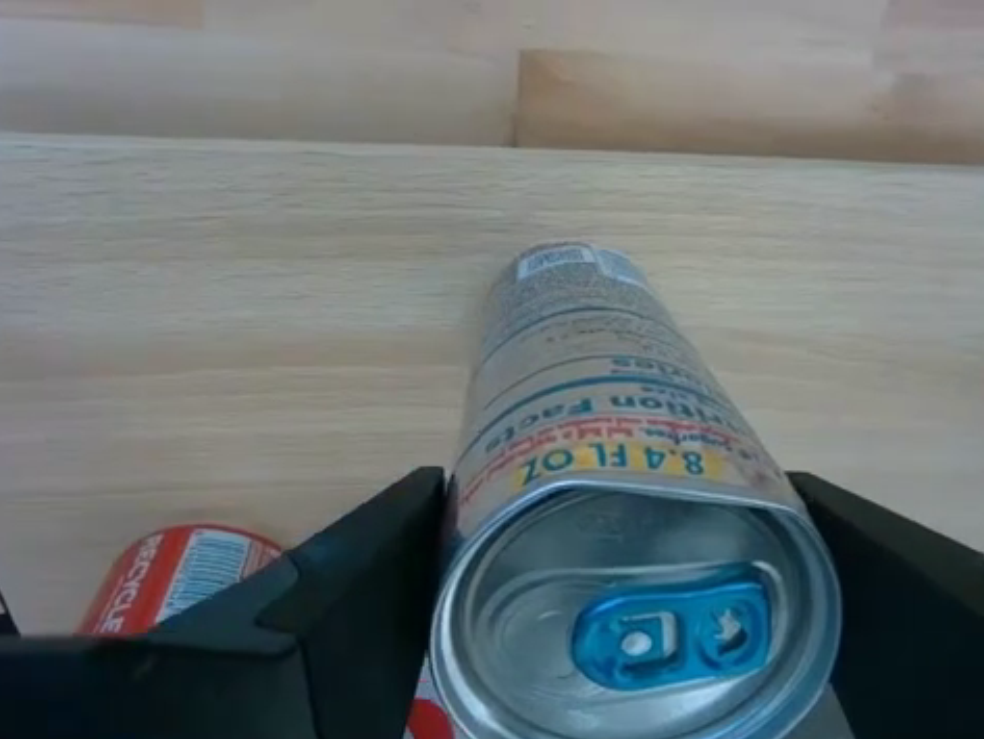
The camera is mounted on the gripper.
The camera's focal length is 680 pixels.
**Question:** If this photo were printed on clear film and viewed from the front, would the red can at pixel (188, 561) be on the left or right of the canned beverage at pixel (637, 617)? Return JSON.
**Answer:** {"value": "left"}

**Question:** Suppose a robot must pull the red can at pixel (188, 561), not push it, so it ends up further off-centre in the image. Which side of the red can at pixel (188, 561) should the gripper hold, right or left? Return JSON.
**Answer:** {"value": "left"}

